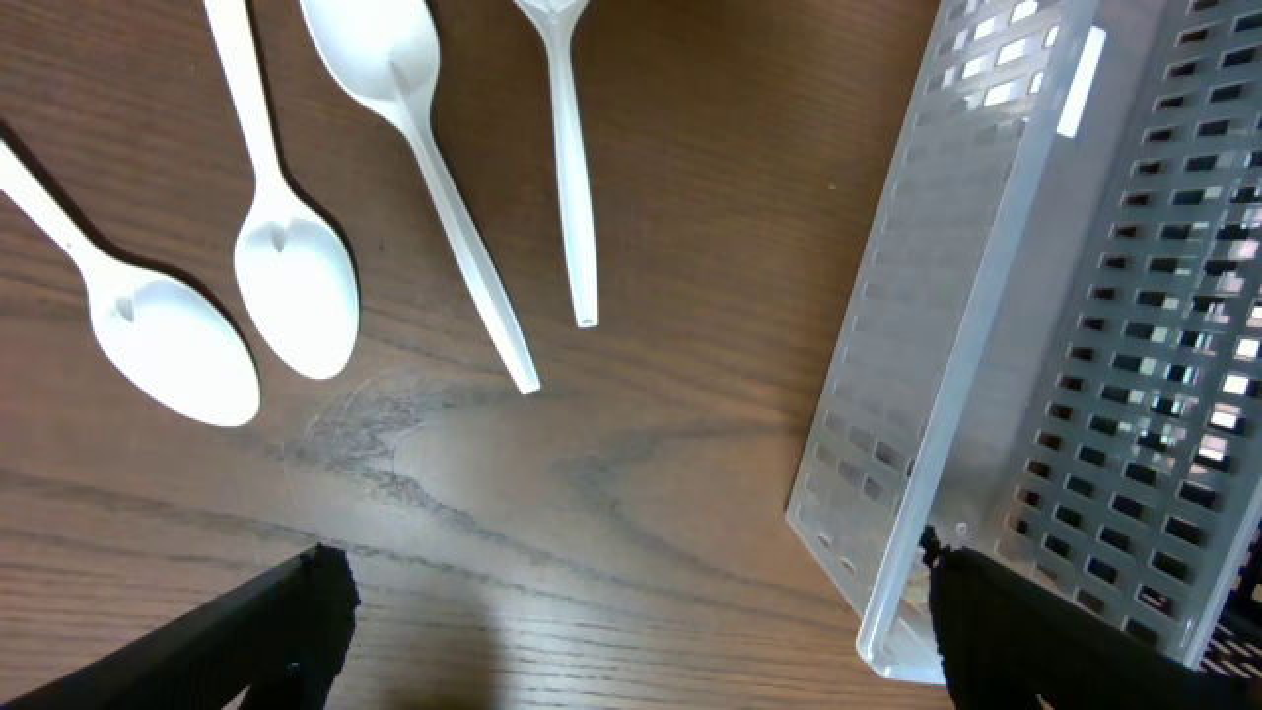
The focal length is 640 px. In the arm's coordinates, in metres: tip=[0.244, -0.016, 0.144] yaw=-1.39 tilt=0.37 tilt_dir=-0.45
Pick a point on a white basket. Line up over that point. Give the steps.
White basket: at (1040, 413)
Spot straight below the gripper: (540, 378)
Gap right in the image ≈ 0.224 m
Gap up in the image ≈ -0.021 m
Image right, in the arm's axes = (cos(yaw), sin(yaw)) = (cos(-1.39), sin(-1.39)) = (0.180, -0.984)
Image up, in the arm's axes = (-sin(yaw), cos(yaw)) = (0.984, 0.180)
Move = gap right × image right + gap up × image up = 0.224 × (0.180, -0.984) + (-0.021) × (0.984, 0.180) = (0.020, -0.224) m
Goal = tip + move = (0.244, -0.016) + (0.020, -0.224) = (0.264, -0.240) m
Distance to move = √(0.020² + (-0.224)²) = 0.225 m
Lined up before the move (within 0.02 m)? 0.225 ≥ 0.02, so no
